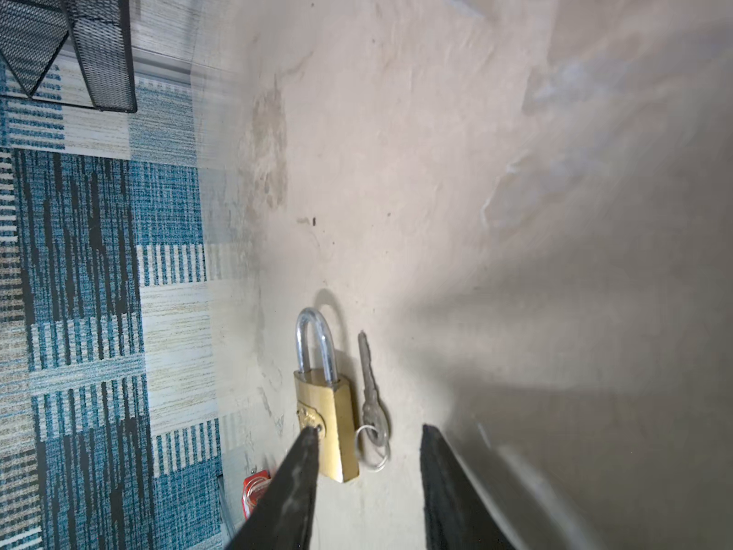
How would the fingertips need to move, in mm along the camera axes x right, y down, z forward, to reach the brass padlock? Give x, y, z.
(-21, -1, 46)

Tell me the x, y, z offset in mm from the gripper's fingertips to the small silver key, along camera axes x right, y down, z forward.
(2, 5, 37)

